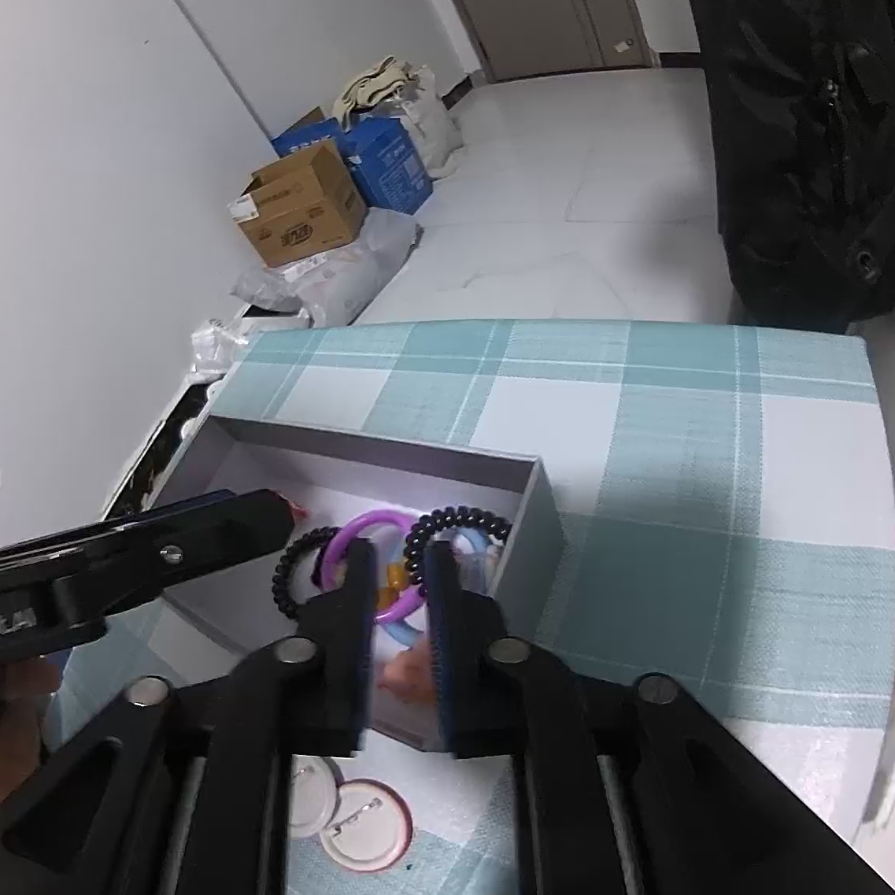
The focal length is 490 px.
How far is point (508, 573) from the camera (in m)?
0.135
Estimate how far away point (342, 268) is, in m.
1.061
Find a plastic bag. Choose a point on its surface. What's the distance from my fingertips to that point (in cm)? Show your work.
Where the fingertips would meet: pixel (404, 562), depth ~ 12.9 cm
Plastic bag: pixel (336, 282), depth ~ 105.0 cm
Forward = object depth - fingertip depth = 105.0 - 12.9 = 92.1 cm
Right of the fingertips ~ -14.4 cm
Down from the fingertips ~ -36.4 cm
Total distance = sqrt(forward**2 + right**2 + down**2) = sqrt(92.1**2 + (-14.4)**2 + (-36.4)**2) = 100.1 cm
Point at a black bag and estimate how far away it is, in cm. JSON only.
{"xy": [795, 254], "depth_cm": 25.1}
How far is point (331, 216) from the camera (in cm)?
104.0
